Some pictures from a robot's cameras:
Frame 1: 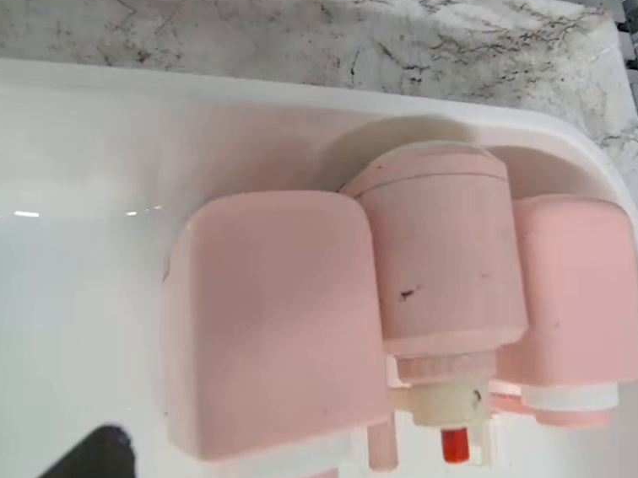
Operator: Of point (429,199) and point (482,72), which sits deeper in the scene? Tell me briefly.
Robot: point (482,72)
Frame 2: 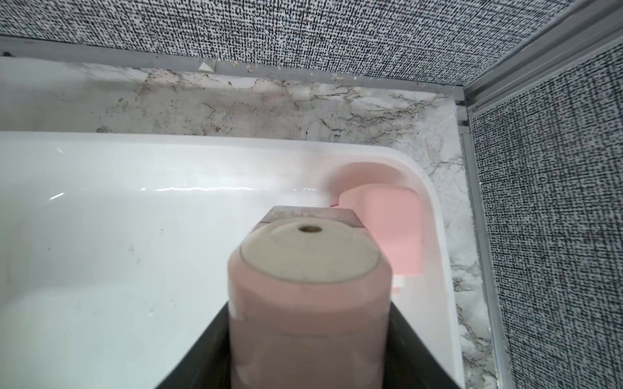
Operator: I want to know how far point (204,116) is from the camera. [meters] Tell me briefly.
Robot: 0.230 meters.
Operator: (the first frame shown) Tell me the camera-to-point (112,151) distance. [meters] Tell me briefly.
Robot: Around 0.194 meters.
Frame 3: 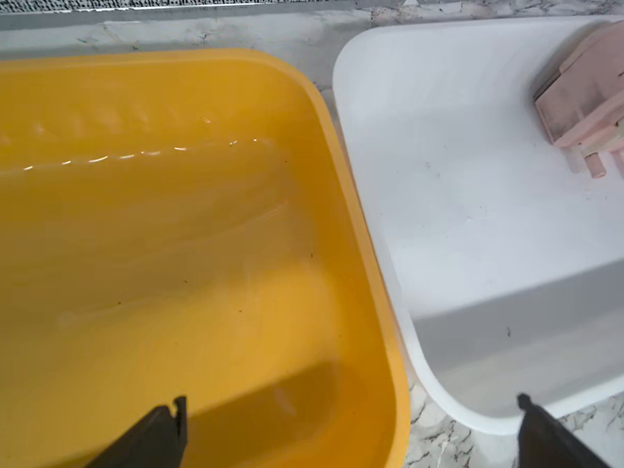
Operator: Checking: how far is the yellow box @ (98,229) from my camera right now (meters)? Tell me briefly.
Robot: Close to 0.239 meters.
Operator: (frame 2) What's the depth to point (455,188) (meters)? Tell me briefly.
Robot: 0.279 meters.
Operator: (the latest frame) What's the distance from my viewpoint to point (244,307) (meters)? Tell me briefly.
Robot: Roughly 0.238 meters from the viewpoint.
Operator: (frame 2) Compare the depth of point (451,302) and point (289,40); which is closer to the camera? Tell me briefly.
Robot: Point (451,302) is closer.
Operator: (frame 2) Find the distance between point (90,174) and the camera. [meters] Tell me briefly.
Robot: 0.180 meters, roughly.
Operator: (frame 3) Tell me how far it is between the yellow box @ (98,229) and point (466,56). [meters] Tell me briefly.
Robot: Straight line: 0.300 meters.
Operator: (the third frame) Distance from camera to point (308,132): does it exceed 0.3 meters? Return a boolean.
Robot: false
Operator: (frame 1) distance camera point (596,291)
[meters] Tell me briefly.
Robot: Roughly 0.200 meters.
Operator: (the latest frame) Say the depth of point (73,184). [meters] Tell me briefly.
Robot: That's 0.245 meters.
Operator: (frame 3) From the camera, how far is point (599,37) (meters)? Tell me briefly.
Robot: I'd say 0.254 meters.
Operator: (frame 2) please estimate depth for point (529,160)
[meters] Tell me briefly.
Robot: It's 0.288 meters away.
